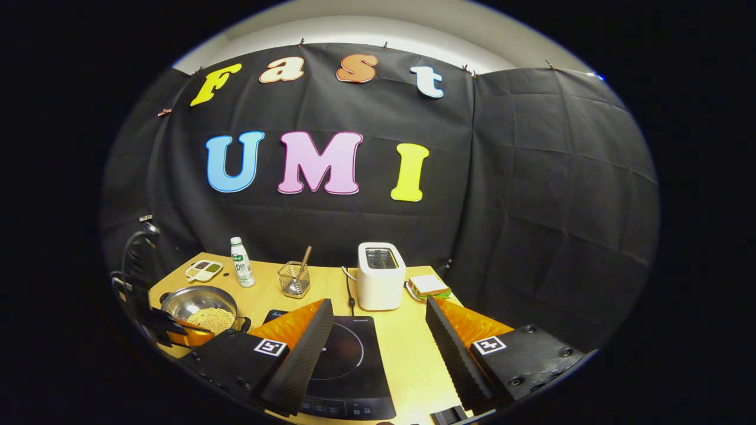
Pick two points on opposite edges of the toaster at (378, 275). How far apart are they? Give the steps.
True size ≈ 12.5 cm
Edge pixels: (357, 275), (404, 277)
Size in the image = sqrt((404 - 357)^2 + (277 - 275)^2) = 47 px
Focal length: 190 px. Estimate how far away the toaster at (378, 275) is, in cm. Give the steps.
Distance from the camera = focal length * true size / size in the image = 190 * 12.5 / 47 = 50.5 cm
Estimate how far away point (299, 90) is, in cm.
66.0
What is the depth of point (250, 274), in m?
0.540
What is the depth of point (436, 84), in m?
0.789
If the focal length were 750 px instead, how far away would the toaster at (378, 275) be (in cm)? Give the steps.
Distance from the camera = focal length * true size / size in the image = 750 * 12.5 / 47 = 199.5 cm
